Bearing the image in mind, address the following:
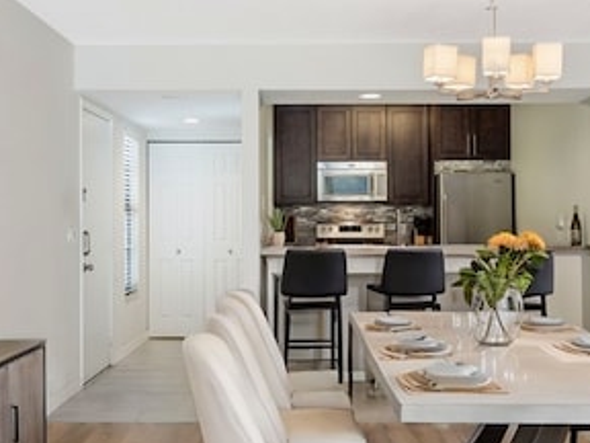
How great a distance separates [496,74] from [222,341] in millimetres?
2108

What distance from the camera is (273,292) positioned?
5610 mm

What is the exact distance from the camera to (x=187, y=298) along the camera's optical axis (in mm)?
8015

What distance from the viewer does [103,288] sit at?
6103 mm

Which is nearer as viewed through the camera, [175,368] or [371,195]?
[175,368]

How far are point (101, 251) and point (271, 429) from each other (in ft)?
12.8

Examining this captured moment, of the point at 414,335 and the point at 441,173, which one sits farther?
the point at 441,173

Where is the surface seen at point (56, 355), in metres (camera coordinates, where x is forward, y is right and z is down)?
(4.72, -1.56, 0.88)

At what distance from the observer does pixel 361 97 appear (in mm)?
5435

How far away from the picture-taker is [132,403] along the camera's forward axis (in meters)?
5.01

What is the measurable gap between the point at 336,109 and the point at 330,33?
8.29ft

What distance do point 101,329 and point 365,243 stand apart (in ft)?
9.35

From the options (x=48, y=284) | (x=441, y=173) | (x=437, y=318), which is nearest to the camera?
(x=437, y=318)

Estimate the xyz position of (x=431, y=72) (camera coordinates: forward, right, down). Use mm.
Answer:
(3607, 655, -717)

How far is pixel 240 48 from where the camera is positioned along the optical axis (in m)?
5.15

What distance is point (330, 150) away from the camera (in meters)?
7.45

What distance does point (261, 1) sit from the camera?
416 cm

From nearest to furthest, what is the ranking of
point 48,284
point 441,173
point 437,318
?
1. point 437,318
2. point 48,284
3. point 441,173

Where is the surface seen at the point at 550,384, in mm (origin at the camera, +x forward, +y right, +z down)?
(2178, 743, 477)

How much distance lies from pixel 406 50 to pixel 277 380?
2.93 metres

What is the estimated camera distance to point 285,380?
10.5ft

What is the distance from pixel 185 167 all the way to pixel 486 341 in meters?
5.55

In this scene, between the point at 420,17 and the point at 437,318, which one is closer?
the point at 437,318
